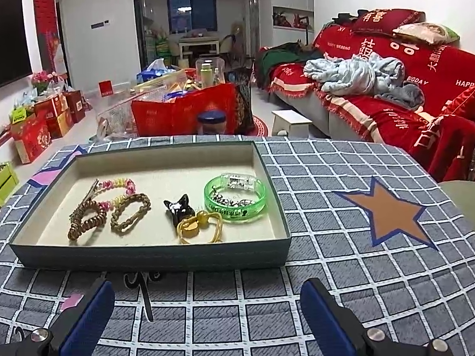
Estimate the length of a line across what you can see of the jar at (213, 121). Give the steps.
True size ≈ 8.3 cm
Endpoints: (198, 122), (226, 121)
Size in the image = √((226 - 198)² + (122 - 121)²) = 28 px
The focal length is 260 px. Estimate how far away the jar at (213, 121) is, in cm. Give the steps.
Depth = focal length · true size / size in the image = 260 · 8.3 / 28 = 77.1 cm
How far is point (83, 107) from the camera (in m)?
2.644
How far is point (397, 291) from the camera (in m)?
0.189
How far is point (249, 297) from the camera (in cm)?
20.6
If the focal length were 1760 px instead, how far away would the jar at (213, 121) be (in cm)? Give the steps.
Depth = focal length · true size / size in the image = 1760 · 8.3 / 28 = 521.7 cm
